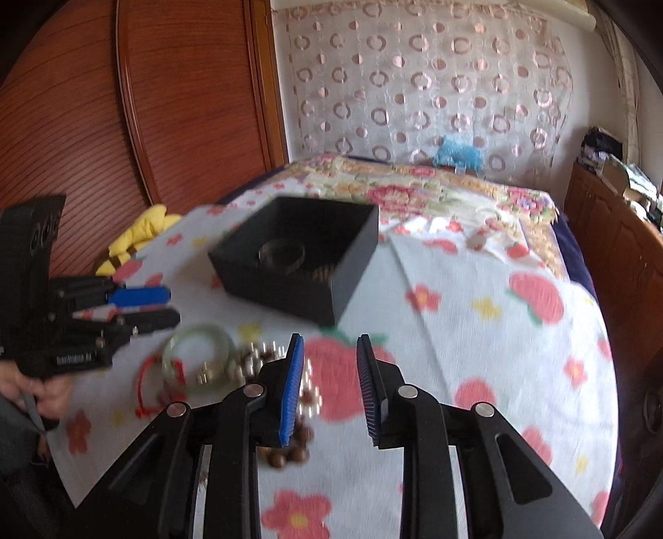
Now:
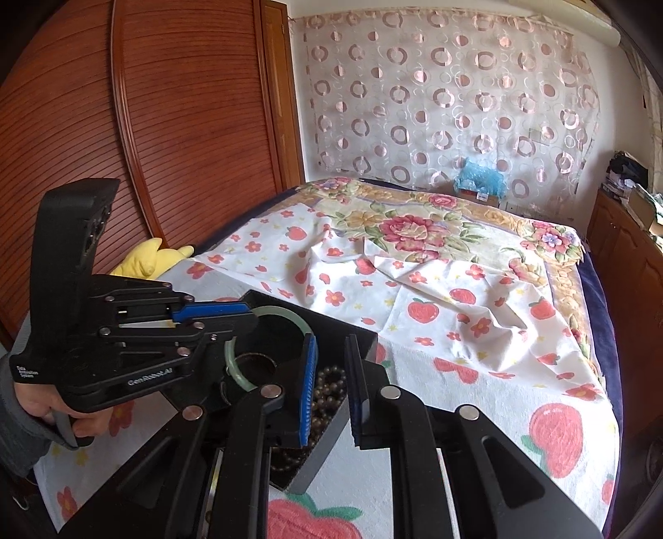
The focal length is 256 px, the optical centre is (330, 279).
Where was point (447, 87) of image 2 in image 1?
[424, 71]
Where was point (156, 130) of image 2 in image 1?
[158, 112]
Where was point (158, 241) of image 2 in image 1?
[164, 207]
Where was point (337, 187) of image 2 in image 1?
[323, 163]
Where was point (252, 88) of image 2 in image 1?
[243, 74]
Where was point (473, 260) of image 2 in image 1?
[452, 218]
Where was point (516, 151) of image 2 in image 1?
[491, 128]
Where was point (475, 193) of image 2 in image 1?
[453, 167]
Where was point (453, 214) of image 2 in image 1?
[431, 183]
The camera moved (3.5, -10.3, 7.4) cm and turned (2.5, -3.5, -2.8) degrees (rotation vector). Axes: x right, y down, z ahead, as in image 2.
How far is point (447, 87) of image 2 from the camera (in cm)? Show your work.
Match in image 1: (424, 71)
Lens distortion: too large to triangulate
Estimated depth ~ 122.5 cm
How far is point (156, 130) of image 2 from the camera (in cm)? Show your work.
Match in image 1: (158, 112)
Lens distortion: too large to triangulate
Estimated depth ~ 60.8 cm
